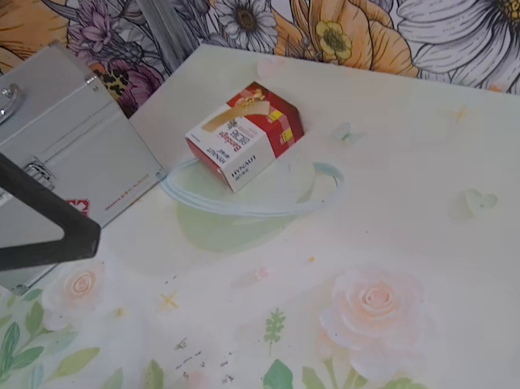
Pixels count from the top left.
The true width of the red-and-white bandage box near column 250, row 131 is 13.7 cm.
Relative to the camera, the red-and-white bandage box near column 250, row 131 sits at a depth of 52.4 cm.
